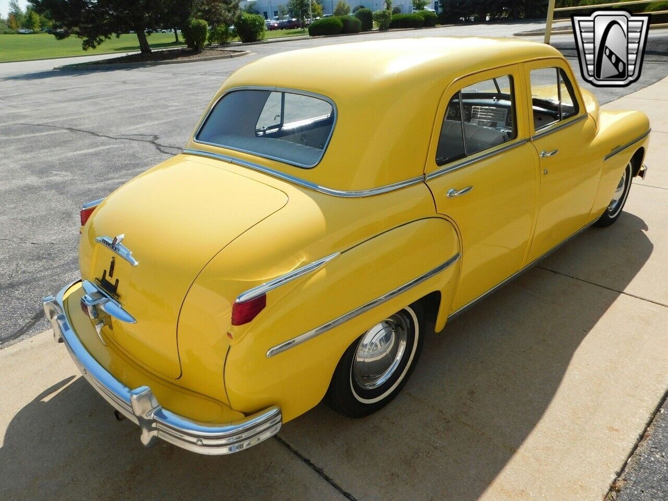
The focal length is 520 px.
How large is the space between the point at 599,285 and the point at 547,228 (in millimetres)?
839

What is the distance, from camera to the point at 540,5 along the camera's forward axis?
124ft

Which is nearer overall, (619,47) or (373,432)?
(373,432)

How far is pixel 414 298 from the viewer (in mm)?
2607

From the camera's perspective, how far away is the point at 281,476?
252 cm

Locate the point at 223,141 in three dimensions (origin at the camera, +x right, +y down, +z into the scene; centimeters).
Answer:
(-67, -66, 312)

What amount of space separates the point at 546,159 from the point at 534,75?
21.9 inches

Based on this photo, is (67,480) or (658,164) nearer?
(67,480)

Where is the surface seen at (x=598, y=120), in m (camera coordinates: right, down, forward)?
(2.04, -1.01, 4.00)

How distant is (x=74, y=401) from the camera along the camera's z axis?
3.01 metres

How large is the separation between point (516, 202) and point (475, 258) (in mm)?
473

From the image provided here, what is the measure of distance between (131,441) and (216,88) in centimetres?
1302

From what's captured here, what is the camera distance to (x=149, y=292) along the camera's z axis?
7.43 feet

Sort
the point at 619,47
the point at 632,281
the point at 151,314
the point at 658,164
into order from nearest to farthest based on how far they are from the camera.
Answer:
the point at 151,314, the point at 632,281, the point at 658,164, the point at 619,47

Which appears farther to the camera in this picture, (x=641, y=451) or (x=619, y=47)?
(x=619, y=47)

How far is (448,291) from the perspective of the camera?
2.87m

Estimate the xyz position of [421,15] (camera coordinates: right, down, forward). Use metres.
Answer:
(6.82, -18.35, 40.41)

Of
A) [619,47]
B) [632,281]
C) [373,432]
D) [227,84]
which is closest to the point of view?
[373,432]

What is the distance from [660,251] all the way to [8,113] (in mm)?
13802

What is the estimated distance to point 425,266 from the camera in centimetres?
260

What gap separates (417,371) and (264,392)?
131cm

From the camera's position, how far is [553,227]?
3.64 meters

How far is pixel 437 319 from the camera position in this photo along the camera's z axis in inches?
115
